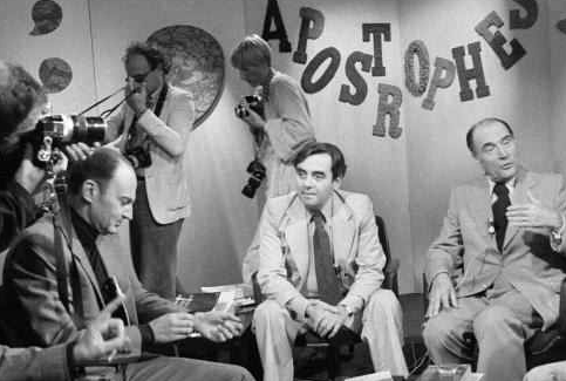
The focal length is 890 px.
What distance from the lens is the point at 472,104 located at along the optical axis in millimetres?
5817

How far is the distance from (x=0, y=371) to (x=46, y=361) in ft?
0.42

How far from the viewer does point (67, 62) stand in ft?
20.1

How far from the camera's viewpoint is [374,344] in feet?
12.6

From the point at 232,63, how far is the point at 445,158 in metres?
1.55

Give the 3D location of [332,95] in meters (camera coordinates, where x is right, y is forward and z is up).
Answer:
(0.33, 6.03, 0.64)

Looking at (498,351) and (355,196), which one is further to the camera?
(355,196)

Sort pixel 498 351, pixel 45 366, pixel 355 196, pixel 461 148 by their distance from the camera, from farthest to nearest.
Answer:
pixel 461 148, pixel 355 196, pixel 498 351, pixel 45 366

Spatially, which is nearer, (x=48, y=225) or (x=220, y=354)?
(x=48, y=225)

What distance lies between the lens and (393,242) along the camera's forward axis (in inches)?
240

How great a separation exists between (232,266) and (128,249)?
0.75 meters

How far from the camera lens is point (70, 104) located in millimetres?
6143

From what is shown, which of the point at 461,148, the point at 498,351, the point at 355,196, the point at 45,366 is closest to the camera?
the point at 45,366

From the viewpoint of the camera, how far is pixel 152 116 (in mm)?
5001

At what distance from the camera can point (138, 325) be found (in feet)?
10.9

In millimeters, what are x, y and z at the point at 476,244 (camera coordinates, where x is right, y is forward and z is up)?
(887, 4037, -247)

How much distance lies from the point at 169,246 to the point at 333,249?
53.7 inches

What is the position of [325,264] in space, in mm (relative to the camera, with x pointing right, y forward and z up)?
(196, 4113, -343)

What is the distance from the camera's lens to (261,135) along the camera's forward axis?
5340 mm

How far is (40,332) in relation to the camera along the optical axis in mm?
2844

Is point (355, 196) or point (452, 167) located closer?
point (355, 196)

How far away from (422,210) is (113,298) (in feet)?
10.9

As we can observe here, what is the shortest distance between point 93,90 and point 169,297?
1.89 m
